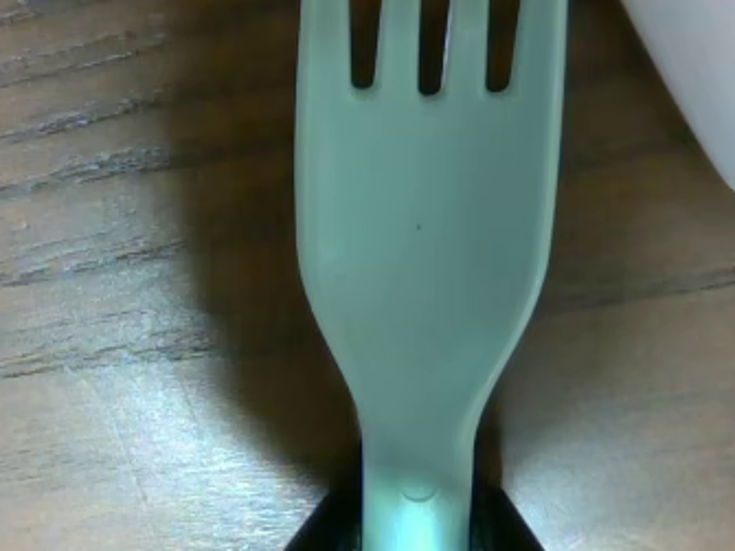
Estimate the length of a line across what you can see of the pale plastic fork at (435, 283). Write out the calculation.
Physical size: about 2.5 cm
Endpoints: (304, 277), (538, 288)
Size in pixels = sqrt((538 - 304)^2 + (288 - 277)^2) = 234 px
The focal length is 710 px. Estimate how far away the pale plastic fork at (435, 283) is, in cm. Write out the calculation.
Distance = focal length * physical size / size in pixels = 710 * 2.5 / 234 = 7.6 cm
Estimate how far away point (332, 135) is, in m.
0.071
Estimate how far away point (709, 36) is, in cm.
6.1
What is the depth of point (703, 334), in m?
0.082
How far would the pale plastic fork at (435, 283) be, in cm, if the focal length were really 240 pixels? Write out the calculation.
Distance = focal length * physical size / size in pixels = 240 * 2.5 / 234 = 2.6 cm
